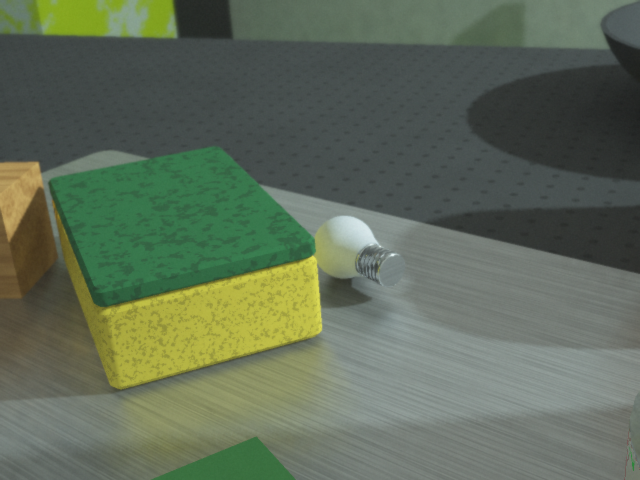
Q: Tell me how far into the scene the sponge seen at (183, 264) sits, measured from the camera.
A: 10.1 inches.
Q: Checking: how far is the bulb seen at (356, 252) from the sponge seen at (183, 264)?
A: 2.6 inches.
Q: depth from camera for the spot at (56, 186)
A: 12.7 inches.
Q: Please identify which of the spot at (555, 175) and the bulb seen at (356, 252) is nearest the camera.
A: The bulb seen at (356, 252).
